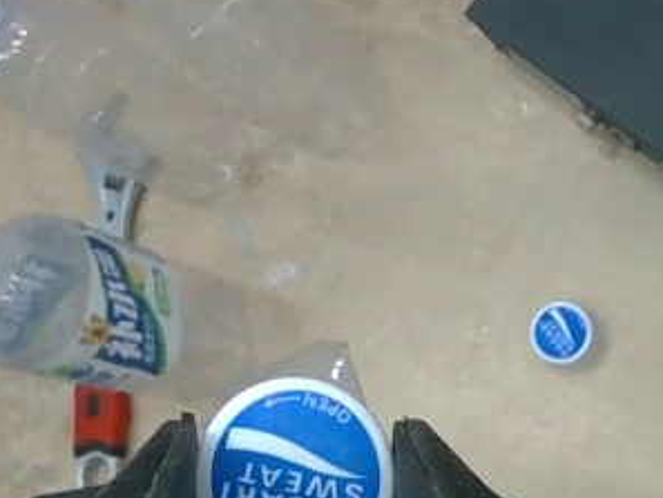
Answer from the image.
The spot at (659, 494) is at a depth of 43 cm.
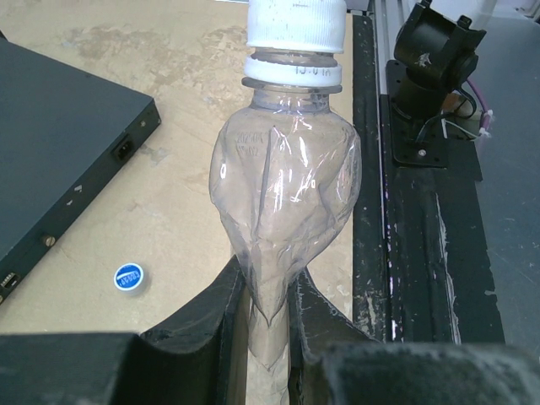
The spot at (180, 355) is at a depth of 4 cm.
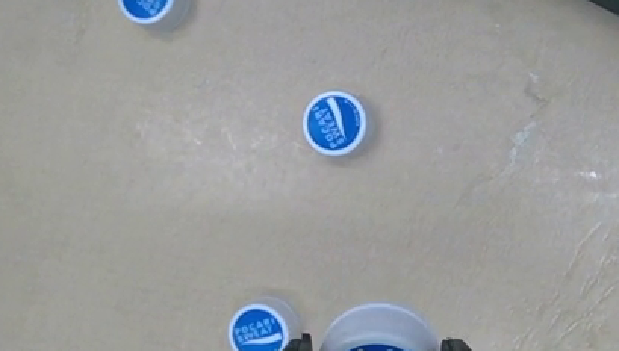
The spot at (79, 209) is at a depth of 35 cm.
